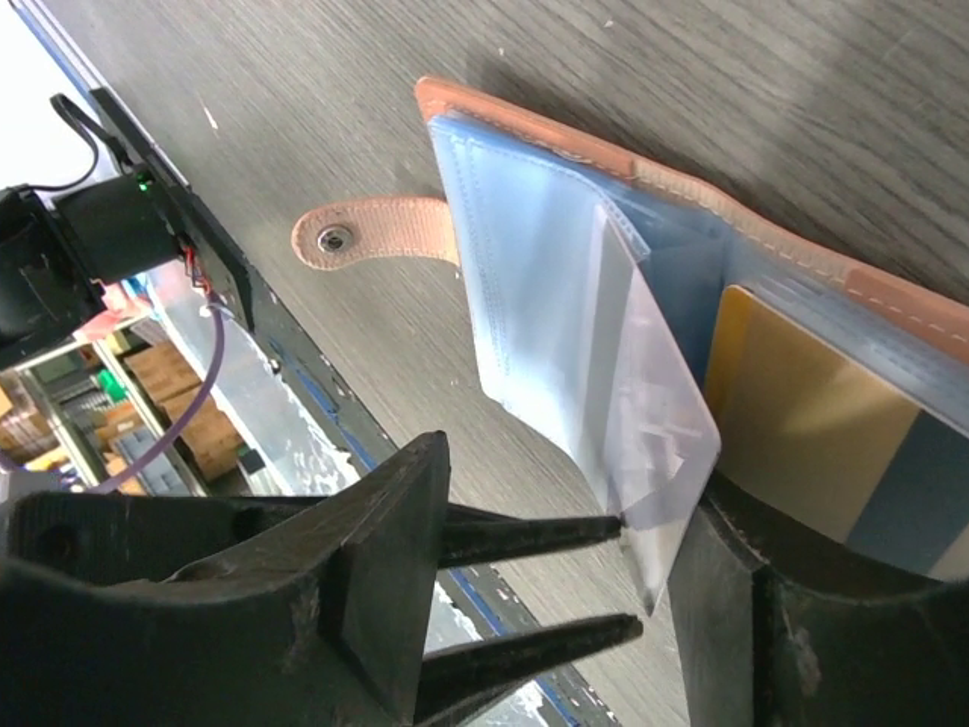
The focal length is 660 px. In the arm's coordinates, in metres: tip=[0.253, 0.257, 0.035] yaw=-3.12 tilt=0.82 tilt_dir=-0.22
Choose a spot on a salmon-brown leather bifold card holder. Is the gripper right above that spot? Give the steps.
Salmon-brown leather bifold card holder: at (710, 318)
Where the gripper would land: (579, 430)
Gap right in the picture ≈ 0.028 m
Gap up in the picture ≈ 0.045 m
Picture right, in the arm's axes = (cos(yaw), sin(yaw)) = (cos(-3.12), sin(-3.12)) = (-1.000, -0.022)
Picture up, in the arm's axes = (-sin(yaw), cos(yaw)) = (0.022, -1.000)
Move = gap right × picture right + gap up × picture up = 0.028 × (-1.000, -0.022) + 0.045 × (0.022, -1.000) = (-0.027, -0.046) m
Goal = tip + move = (0.253, 0.257) + (-0.027, -0.046) = (0.226, 0.211) m
Distance to move = √((-0.027)² + (-0.046)²) = 0.053 m
Lined up (within 0.02 m)? 0.053 ≥ 0.02, so no
